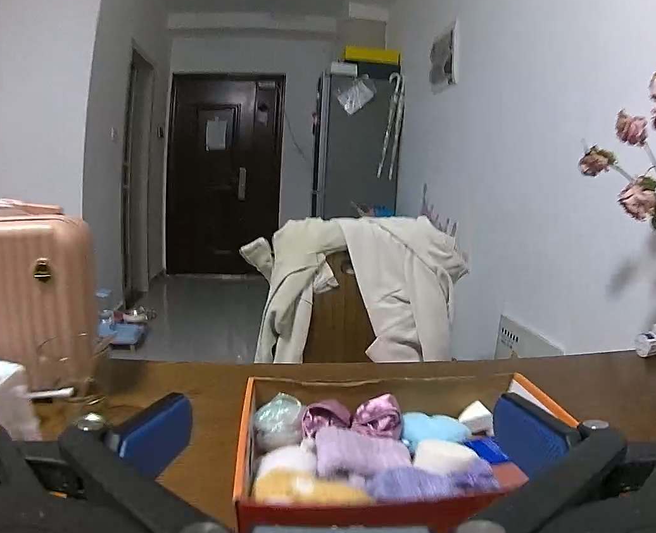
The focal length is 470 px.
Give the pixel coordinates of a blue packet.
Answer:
(489, 451)

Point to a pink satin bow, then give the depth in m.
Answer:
[382,415], 0.492 m

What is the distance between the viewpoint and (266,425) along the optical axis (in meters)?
0.467

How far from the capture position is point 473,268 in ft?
6.678

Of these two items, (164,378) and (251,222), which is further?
(251,222)

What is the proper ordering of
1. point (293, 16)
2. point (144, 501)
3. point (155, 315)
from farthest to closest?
1. point (293, 16)
2. point (155, 315)
3. point (144, 501)

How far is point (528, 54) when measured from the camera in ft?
4.943

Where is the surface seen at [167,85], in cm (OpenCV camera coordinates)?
(-168.2, -188.9, 449.2)

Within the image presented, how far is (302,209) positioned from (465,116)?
299.2 centimetres

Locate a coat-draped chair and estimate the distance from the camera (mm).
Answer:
(347, 296), 1292 mm

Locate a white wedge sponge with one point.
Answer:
(477, 416)

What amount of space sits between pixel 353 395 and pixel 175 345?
260.9cm

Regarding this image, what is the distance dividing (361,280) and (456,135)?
1296mm

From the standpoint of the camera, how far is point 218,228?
4885 millimetres

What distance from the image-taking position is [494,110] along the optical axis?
5.916 ft

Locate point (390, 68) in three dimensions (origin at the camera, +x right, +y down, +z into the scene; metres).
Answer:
(0.438, -1.432, 3.180)

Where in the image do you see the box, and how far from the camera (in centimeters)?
(368,513), 30.7 centimeters

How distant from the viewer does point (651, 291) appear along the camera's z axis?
37.35 inches

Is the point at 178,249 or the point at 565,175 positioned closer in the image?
the point at 565,175

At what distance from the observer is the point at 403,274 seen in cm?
128.9

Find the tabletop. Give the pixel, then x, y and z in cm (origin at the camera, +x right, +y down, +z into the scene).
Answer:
[214,385], at (-16.8, 17.3, 66.6)

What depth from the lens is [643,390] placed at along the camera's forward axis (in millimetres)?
653

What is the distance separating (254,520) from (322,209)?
9.833 feet
